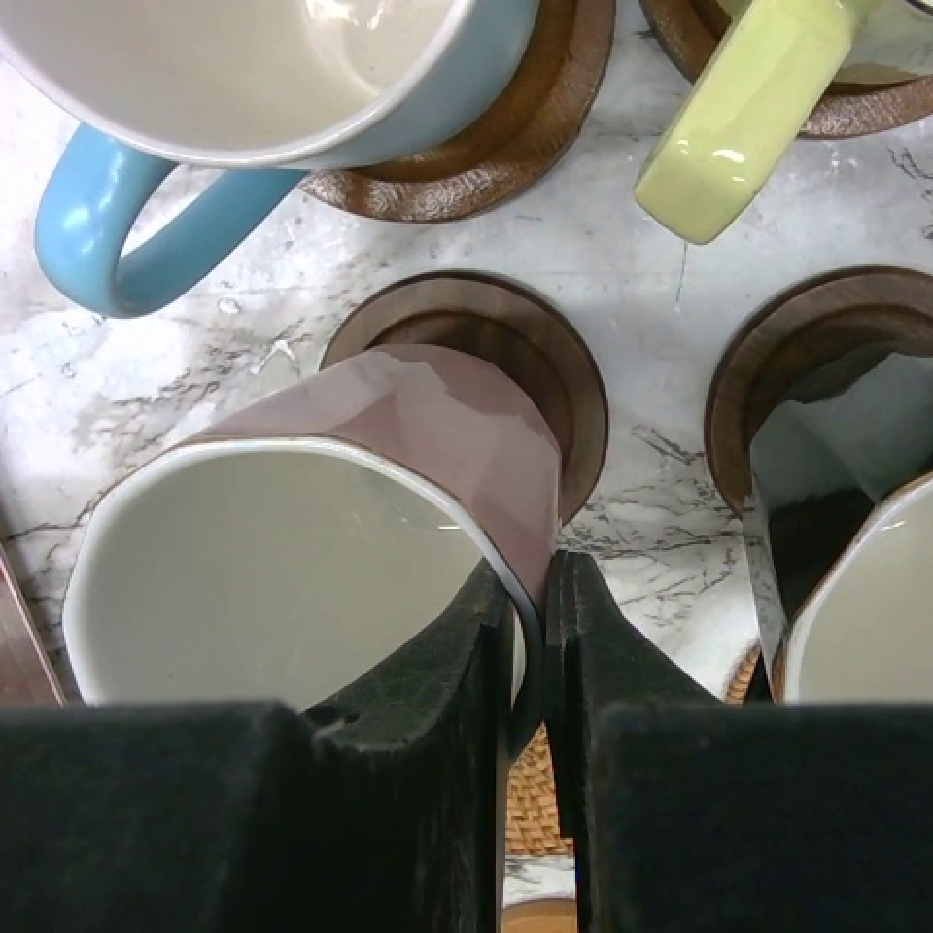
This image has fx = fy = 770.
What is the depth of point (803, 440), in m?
0.170
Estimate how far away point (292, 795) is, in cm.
3.2
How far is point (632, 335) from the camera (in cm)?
22.5
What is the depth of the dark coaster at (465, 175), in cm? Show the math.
Physical size: about 8.0 cm
Opposite edges: (373, 217), (613, 35)
Size in the image = sqrt((613 - 373)^2 + (217 - 35)^2) = 301 px
Depth = focal length * physical size / size in the image = 770 * 8.0 / 301 = 20.5 cm
